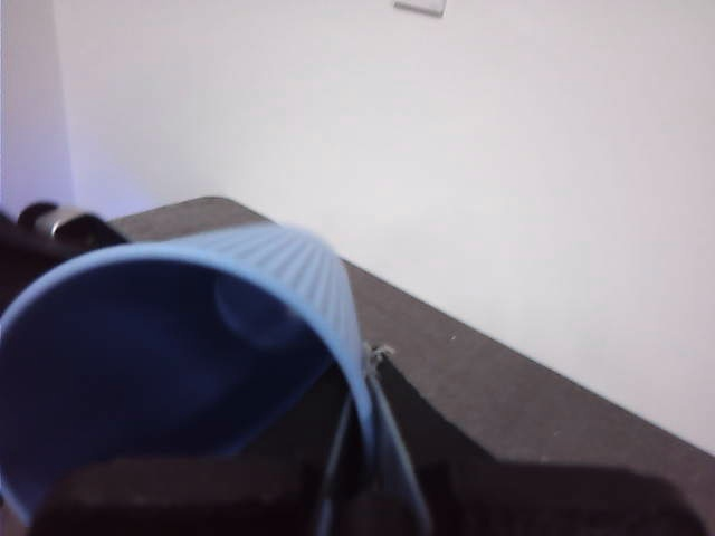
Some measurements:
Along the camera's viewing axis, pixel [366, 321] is 32.2 in out.
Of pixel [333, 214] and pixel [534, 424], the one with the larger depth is pixel [333, 214].
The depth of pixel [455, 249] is 34.4 in.
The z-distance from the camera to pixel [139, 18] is 40.9 in.
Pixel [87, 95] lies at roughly 49.2 in from the camera.
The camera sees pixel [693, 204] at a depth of 25.3 in.
